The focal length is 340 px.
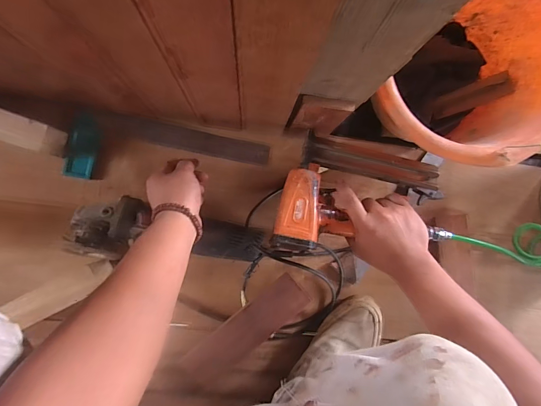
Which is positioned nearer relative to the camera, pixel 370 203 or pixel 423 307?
pixel 423 307

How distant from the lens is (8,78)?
45.8cm

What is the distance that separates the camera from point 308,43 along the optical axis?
10.44 inches

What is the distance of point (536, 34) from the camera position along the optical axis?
46.4cm

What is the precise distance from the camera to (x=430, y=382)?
7.60 inches

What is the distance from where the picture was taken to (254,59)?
0.999ft

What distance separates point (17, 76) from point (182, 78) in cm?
22.4

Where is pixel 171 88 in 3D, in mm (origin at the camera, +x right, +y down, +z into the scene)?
(-115, -136, 416)

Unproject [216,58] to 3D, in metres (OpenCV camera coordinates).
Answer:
(-0.048, -0.132, 0.315)

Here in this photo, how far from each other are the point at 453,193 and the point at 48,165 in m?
0.688

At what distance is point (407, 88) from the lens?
1.848 feet

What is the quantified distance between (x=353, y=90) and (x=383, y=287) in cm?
37.3

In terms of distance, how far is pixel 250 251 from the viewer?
0.542 m

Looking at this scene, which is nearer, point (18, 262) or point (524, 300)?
point (18, 262)

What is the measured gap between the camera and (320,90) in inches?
14.97

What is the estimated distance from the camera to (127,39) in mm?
305

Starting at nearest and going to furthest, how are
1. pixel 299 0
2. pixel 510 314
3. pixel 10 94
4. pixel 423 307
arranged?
pixel 299 0 < pixel 423 307 < pixel 10 94 < pixel 510 314

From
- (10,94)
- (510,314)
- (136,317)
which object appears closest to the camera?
(136,317)

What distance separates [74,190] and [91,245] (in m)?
0.119

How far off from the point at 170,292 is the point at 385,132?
448 millimetres

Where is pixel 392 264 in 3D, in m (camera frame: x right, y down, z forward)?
(0.158, 0.079, 0.424)

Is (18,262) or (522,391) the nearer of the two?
(522,391)

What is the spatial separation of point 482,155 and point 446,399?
12.82 inches
